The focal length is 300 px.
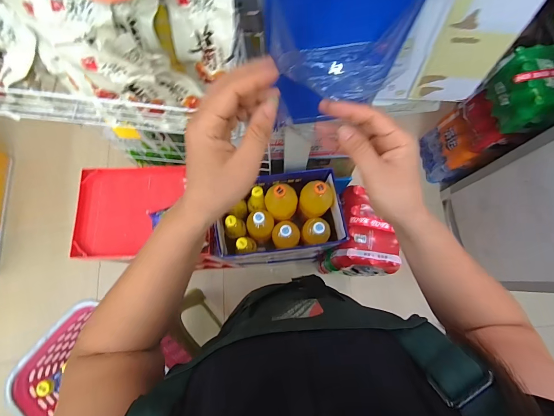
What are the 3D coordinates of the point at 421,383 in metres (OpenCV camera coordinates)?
(0.108, 0.130, 0.220)

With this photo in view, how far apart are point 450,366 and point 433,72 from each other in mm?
446

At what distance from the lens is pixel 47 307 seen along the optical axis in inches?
61.08

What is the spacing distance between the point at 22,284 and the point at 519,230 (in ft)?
7.376

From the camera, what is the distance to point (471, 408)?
201 millimetres

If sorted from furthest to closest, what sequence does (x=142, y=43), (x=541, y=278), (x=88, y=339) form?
1. (x=541, y=278)
2. (x=142, y=43)
3. (x=88, y=339)

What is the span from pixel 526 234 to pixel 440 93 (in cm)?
93.4

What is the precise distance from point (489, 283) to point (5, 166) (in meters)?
2.008

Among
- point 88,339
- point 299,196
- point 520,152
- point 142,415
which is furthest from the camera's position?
point 520,152

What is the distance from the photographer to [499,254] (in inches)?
49.19

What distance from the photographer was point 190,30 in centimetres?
31.7

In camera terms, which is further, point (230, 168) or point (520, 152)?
point (520, 152)

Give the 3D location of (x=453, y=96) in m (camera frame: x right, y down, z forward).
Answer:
(0.308, -0.194, 0.514)

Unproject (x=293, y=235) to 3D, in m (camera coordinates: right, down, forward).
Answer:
(0.045, 0.075, 0.816)

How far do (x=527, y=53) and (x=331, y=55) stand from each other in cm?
98.6

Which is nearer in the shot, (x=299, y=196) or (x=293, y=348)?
(x=293, y=348)

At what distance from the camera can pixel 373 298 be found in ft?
4.487

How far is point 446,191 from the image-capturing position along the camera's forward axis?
1.493 m

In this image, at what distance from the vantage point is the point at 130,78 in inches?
11.08

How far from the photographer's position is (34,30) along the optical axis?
321mm

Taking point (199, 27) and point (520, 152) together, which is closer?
point (199, 27)

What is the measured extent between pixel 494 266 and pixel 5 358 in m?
2.347

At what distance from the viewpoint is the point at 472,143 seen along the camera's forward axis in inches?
48.06
